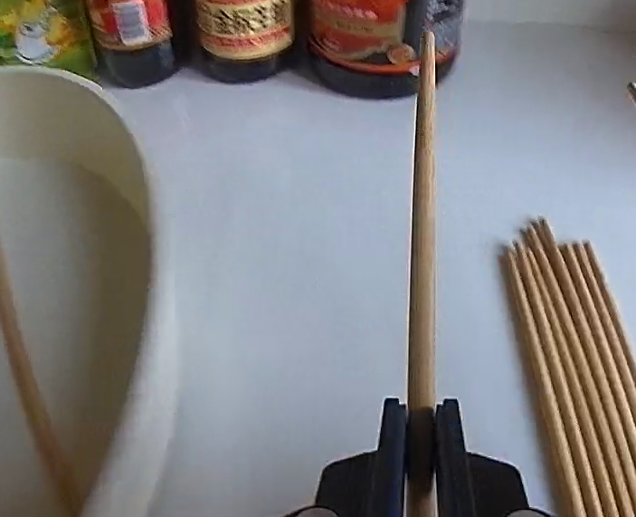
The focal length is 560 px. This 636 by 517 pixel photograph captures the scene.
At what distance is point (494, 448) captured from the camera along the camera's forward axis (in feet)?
0.701

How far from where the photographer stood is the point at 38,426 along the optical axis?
200 mm

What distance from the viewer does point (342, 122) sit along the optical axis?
32.3 centimetres

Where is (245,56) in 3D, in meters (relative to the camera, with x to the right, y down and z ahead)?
(-0.048, -0.124, 0.326)

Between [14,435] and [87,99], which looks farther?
[87,99]

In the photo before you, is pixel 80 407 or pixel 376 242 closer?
pixel 80 407

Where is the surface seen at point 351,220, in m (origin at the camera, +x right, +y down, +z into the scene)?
(0.017, -0.019, 0.282)

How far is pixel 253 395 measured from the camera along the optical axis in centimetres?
23.3

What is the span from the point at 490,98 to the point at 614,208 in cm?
10.8

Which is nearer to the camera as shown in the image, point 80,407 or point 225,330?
point 80,407

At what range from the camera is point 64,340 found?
22.4 cm

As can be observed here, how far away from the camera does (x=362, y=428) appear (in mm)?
223

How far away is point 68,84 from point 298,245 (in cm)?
14.0

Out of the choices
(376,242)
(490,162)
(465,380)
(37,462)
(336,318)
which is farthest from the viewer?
(490,162)

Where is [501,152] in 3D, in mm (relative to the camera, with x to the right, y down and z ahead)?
(105, -63, 306)

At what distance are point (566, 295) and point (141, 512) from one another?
0.691 feet

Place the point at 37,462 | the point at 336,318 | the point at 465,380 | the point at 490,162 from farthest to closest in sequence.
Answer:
the point at 490,162
the point at 336,318
the point at 465,380
the point at 37,462

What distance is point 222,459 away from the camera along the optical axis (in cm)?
21.8

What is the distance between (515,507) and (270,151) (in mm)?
261

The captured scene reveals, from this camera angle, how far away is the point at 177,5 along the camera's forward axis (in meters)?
0.322

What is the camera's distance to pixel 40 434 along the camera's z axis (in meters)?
0.199

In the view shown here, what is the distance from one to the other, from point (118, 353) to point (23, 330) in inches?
2.05

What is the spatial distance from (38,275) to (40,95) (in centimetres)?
8.9
